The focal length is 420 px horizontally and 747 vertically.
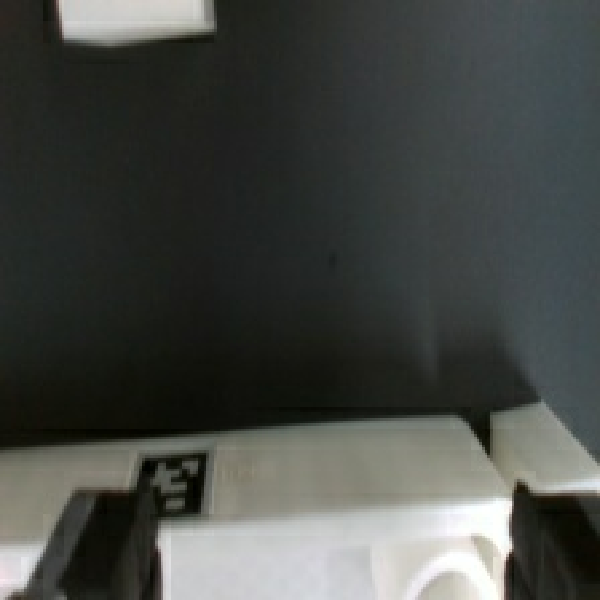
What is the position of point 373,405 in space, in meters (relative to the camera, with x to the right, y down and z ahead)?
(0.024, 0.022, 0.149)

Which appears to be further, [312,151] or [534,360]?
[534,360]

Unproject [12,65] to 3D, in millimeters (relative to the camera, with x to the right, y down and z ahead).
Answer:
(-83, -37, 120)

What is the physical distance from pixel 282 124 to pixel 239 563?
0.086 m

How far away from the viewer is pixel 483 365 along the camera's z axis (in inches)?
5.97

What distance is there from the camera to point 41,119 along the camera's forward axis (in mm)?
123

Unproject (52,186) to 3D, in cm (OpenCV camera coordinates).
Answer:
(-7.5, -1.8, 12.6)

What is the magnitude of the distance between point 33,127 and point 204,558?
85 mm

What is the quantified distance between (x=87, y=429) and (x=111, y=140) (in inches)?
2.12

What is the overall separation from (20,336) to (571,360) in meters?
0.188

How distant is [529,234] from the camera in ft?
0.478

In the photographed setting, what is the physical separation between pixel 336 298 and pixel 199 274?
0.045 metres

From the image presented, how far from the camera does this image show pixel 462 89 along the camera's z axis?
0.444 feet

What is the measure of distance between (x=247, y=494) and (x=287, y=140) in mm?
62

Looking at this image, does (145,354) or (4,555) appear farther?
(145,354)

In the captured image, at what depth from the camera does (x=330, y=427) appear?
0.146 metres

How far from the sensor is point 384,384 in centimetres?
14.8

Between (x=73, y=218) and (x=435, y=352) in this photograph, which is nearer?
(x=73, y=218)

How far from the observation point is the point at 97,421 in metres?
0.138

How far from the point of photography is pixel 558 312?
0.152m

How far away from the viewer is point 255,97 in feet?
0.422
